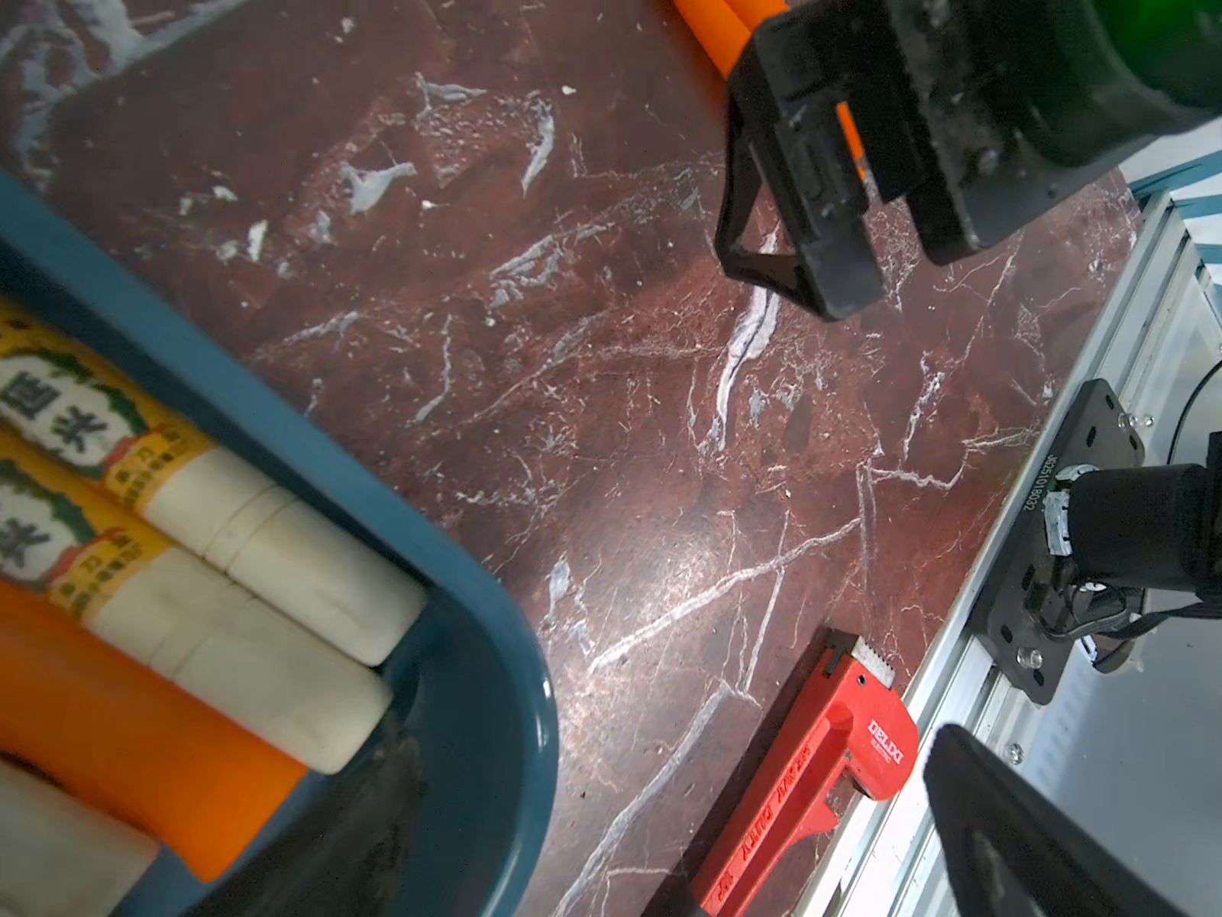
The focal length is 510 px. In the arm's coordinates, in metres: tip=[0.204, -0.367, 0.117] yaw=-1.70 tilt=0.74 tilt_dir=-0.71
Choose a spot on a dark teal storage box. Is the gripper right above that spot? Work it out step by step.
Dark teal storage box: pixel (472, 743)
Where the gripper would land: (548, 642)
Error right in the image: about -0.029 m
Error up in the image: about -0.014 m
Image right, in the arm's axes = (cos(yaw), sin(yaw)) = (cos(-1.70), sin(-1.70)) = (-0.129, -0.992)
Image up, in the arm's axes = (-sin(yaw), cos(yaw)) = (0.992, -0.129)
Move = error right * image right + error up * image up = -0.029 * (-0.129, -0.992) + (-0.014) * (0.992, -0.129) = (-0.010, 0.031) m
Goal = tip + move = (0.204, -0.367) + (-0.010, 0.031) = (0.194, -0.336) m
Distance to move = sqrt((-0.010)^2 + 0.031^2) = 0.033 m
Lined up (within 0.02 m)? 0.033 >= 0.02, so no
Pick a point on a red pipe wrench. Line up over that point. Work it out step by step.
Red pipe wrench: pixel (848, 730)
Where the gripper would land: (548, 642)
Error right in the image: about 0.121 m
Error up in the image: about -0.041 m
Image right, in the arm's axes = (cos(yaw), sin(yaw)) = (cos(-1.70), sin(-1.70)) = (-0.129, -0.992)
Image up, in the arm's axes = (-sin(yaw), cos(yaw)) = (0.992, -0.129)
Move = error right * image right + error up * image up = 0.121 * (-0.129, -0.992) + (-0.041) * (0.992, -0.129) = (-0.056, -0.115) m
Goal = tip + move = (0.204, -0.367) + (-0.056, -0.115) = (0.148, -0.482) m
Distance to move = sqrt((-0.056)^2 + (-0.115)^2) = 0.128 m
Lined up already (within 0.02 m)? 0.128 >= 0.02, so no
